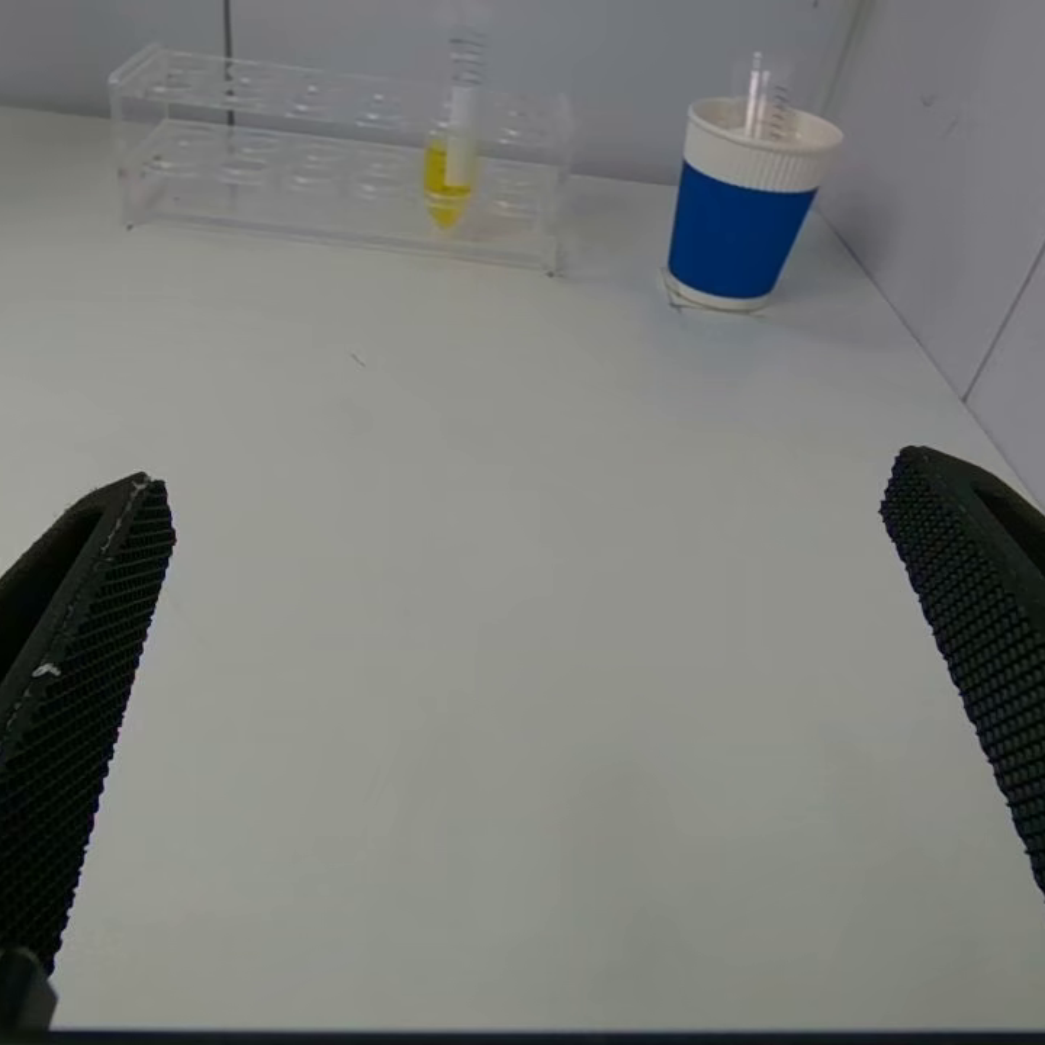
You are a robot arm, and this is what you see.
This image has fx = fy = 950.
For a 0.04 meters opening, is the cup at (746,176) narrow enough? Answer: no
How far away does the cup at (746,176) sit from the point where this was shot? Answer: It's roughly 456 millimeters from the lens.
